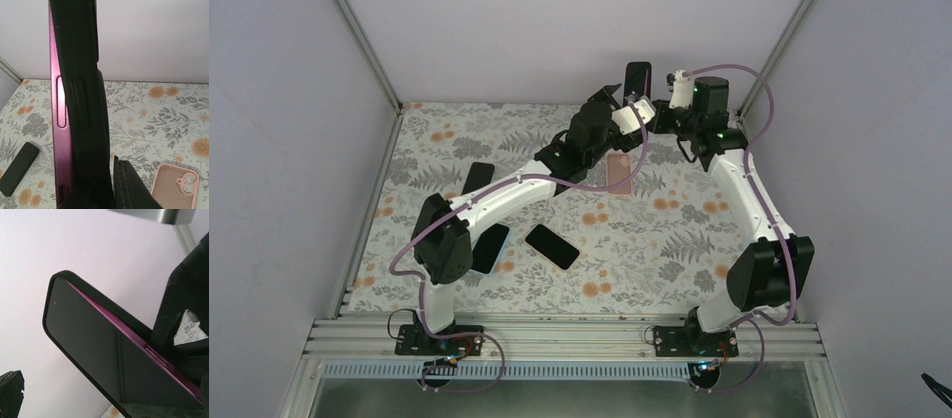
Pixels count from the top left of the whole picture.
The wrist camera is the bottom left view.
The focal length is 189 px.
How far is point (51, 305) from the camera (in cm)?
16.1
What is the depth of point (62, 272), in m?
0.140
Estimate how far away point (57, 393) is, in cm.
43.9
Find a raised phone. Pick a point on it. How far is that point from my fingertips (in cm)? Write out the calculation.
Where the fingertips would meet: pixel (111, 381), depth ~ 9.5 cm
Raised phone: pixel (97, 352), depth ~ 14.6 cm
Forward = object depth - fingertip depth = 14.6 - 9.5 = 5.1 cm
Right of the fingertips ~ -1.0 cm
Down from the fingertips ~ -0.4 cm
Total distance = sqrt(forward**2 + right**2 + down**2) = sqrt(5.1**2 + (-1.0)**2 + (-0.4)**2) = 5.2 cm
